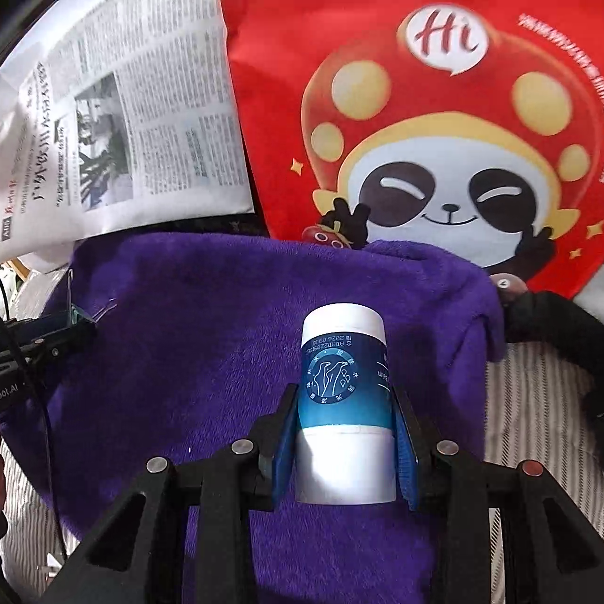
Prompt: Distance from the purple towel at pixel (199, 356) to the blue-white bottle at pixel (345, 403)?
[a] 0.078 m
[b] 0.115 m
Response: b

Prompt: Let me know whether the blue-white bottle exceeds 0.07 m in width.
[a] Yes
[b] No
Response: b

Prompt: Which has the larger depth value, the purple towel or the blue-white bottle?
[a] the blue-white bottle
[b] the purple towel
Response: b

